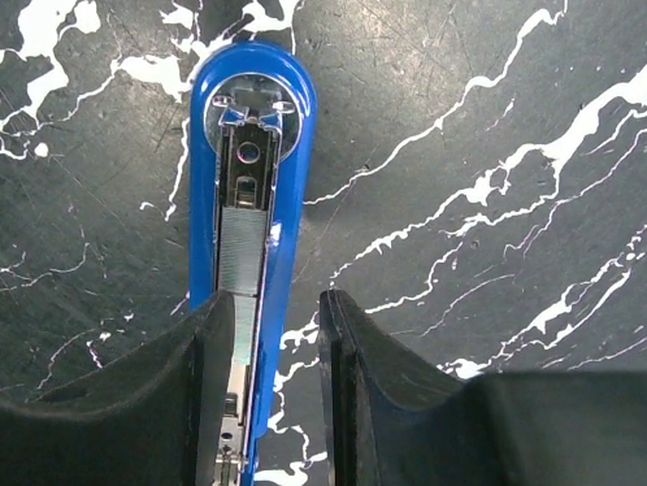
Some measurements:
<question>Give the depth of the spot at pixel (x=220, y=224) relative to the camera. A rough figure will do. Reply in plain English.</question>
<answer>From the lens, the spot at pixel (x=220, y=224) is about 14 cm away.</answer>
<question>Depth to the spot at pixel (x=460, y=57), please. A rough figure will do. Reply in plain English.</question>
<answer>From where the picture was taken, the spot at pixel (x=460, y=57) is about 15 cm away.</answer>
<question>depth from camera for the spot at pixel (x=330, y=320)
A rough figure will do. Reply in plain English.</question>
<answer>Relative to the camera, the spot at pixel (x=330, y=320) sits at a depth of 13 cm.</answer>
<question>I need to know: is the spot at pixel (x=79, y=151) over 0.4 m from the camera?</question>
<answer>no</answer>
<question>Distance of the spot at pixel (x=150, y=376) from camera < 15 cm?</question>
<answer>yes</answer>
